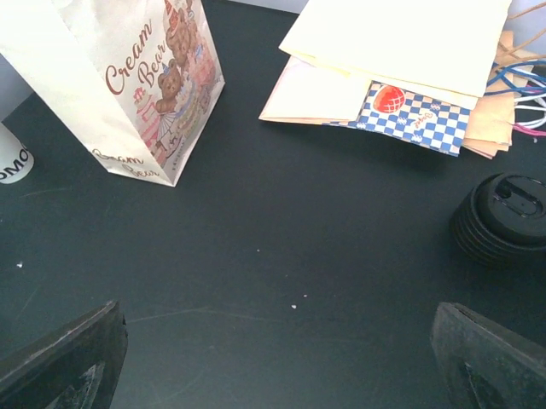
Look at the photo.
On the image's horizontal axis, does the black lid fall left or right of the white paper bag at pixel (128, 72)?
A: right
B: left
A: right

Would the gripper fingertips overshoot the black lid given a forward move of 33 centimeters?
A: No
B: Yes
B: Yes

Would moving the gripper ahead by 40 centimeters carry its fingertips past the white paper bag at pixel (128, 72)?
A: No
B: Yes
B: Yes

